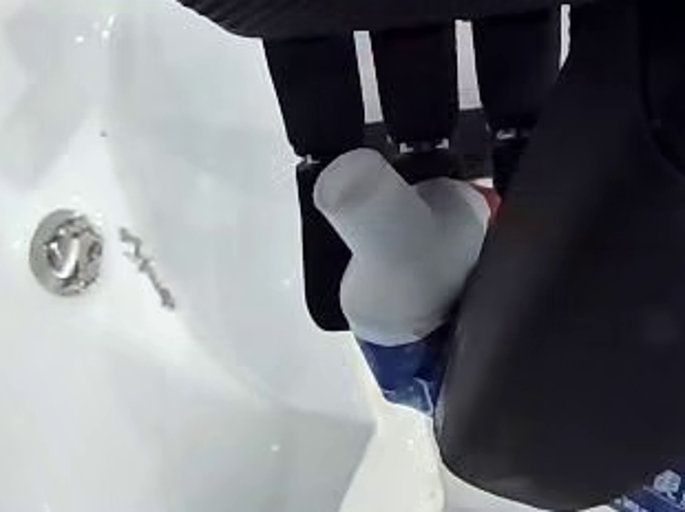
Operator: What distance is the spot at pixel (74, 312) from the camera at? A rough figure will do.
Robot: 19 inches
Operator: Camera-to-spot at pixel (197, 457) range? A rough figure will do.
Robot: 21 inches
Operator: What's the camera's distance to the spot at pixel (471, 252)? A rough figure will do.
Robot: 4 inches
Operator: Give me the depth of the spot at pixel (297, 416). A rough figure will do.
Robot: 22 inches
Operator: How much distance separates the camera from the spot at pixel (233, 506)? A rough figure will do.
Robot: 20 inches
Operator: Give me the range from the camera to the spot at pixel (65, 318). A rough figure will do.
Robot: 19 inches
